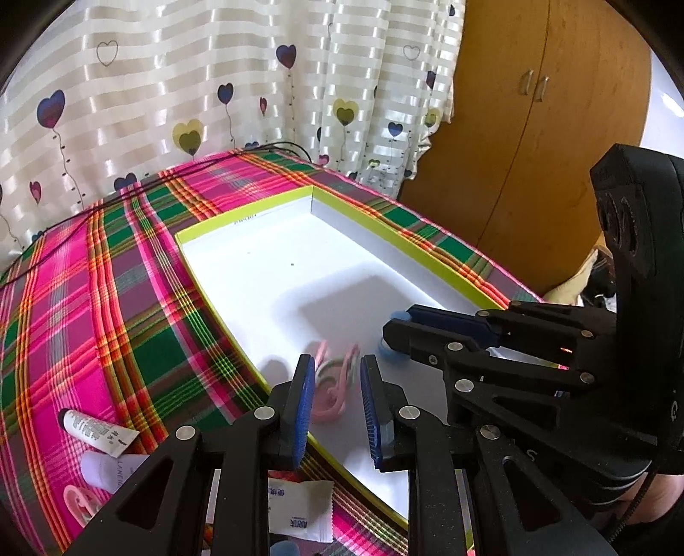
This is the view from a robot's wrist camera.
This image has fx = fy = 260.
Which is at less depth: the wooden wardrobe at column 535, row 149 or the white sachet at column 299, row 509?

the white sachet

Which is farther away in this picture, pixel column 449, row 276 or pixel column 161, row 347?

pixel column 449, row 276

What is the direct line distance between pixel column 161, row 347 and pixel column 388, row 363? Spell it out.

sixteen centimetres

Tell me how far into the scene pixel column 372, row 416 sits, measured from the camera. Spell it out.

eight centimetres

So which is further, pixel column 363, row 111 or pixel column 170, row 377?

pixel column 363, row 111

camera to pixel column 178, row 245 distance pls
Spell it out.

seventeen centimetres

Give me the depth of pixel column 388, row 363. Spell it out.

seventeen centimetres

How far is the white sachet at column 299, row 509 from pixel column 449, row 276? Spell it out.

eighteen centimetres

